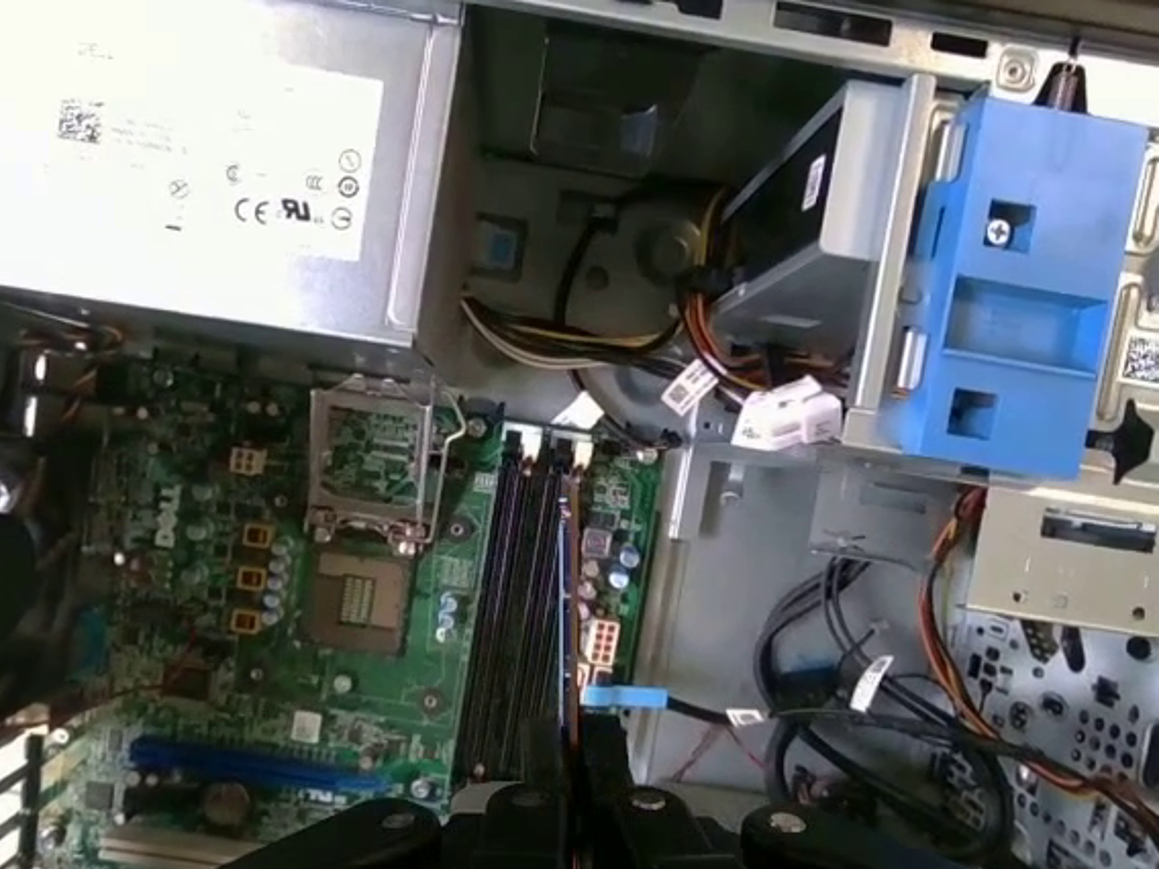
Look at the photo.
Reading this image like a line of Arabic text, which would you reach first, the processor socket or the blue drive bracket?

the blue drive bracket

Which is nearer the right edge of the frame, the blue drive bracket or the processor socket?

the blue drive bracket

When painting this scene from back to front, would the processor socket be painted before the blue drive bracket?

yes

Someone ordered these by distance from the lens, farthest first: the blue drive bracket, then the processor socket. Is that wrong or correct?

wrong

